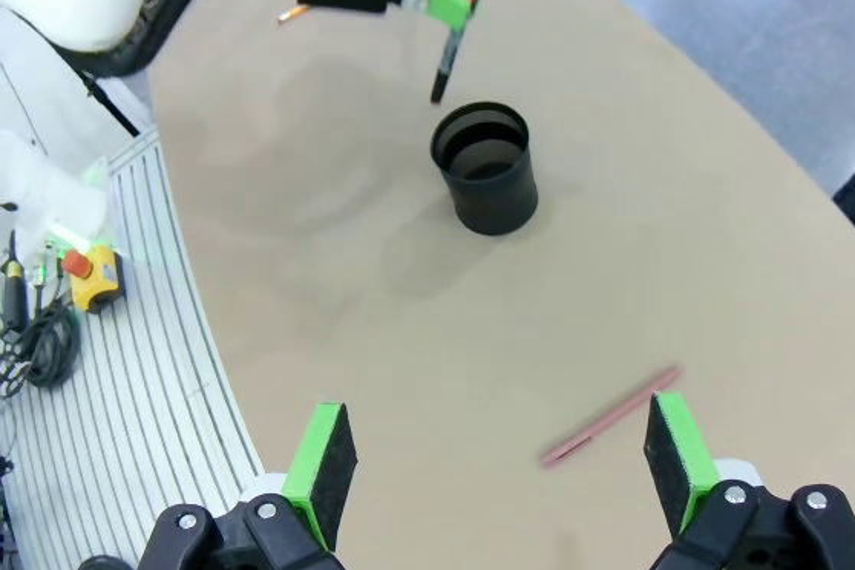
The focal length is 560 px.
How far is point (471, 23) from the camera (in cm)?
64.9
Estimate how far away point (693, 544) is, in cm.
7.9
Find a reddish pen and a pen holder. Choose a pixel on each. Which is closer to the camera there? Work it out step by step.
Reddish pen: at (665, 379), depth ≈ 44.2 cm
Pen holder: at (481, 155), depth ≈ 52.3 cm
Compare the depths: 44.2 < 52.3
Closer: reddish pen
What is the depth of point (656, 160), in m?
0.532
